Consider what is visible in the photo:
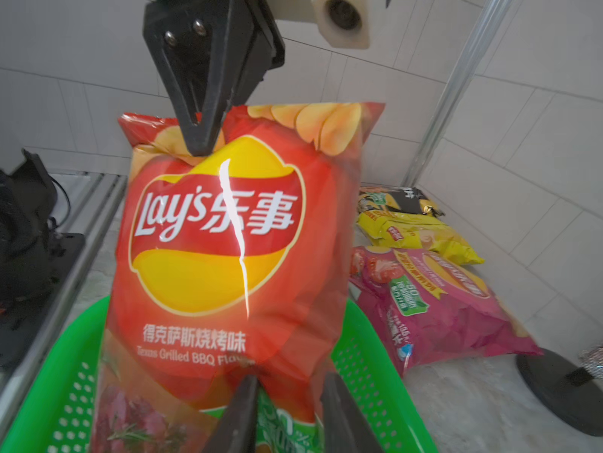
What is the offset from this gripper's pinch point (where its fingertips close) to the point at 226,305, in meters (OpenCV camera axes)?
(-0.025, -0.027, 0.002)

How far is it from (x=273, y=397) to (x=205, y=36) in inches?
6.85

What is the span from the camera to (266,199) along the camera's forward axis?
10.6cm

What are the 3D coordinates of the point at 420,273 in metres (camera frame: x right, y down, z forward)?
(0.164, 0.062, 0.358)

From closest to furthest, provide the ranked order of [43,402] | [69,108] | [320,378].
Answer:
[320,378]
[43,402]
[69,108]

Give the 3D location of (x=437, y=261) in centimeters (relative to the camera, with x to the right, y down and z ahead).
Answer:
(21.2, 5.2, 40.4)

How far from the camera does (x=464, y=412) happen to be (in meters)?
0.319

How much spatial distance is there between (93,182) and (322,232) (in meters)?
0.611

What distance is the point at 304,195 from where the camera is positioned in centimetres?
10.4

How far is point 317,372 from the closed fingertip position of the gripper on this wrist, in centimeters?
1.3

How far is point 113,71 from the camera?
0.471m

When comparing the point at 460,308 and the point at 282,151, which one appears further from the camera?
the point at 460,308

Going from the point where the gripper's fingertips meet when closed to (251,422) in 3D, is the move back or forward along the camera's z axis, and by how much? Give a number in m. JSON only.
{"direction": "back", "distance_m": 0.030}

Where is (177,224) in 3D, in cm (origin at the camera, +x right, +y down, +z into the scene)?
(-5.6, 0.0, 11.1)

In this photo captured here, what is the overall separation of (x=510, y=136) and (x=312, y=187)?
2.023 ft

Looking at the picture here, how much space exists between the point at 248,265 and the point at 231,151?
0.051 m

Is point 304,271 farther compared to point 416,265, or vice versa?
point 416,265

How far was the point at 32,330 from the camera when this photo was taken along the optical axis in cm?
25.9

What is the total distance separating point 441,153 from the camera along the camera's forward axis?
0.682 m

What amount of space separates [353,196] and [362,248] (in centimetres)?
30.7

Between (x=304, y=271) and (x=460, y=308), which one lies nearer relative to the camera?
(x=304, y=271)

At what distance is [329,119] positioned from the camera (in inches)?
4.39

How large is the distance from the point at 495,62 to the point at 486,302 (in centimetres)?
50.6

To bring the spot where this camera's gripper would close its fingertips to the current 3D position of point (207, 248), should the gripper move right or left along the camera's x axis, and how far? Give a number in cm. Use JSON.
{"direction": "left", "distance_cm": 3.6}

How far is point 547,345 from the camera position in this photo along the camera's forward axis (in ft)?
1.467

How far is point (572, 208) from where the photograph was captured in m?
0.441

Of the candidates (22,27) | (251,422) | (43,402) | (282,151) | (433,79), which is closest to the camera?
(251,422)
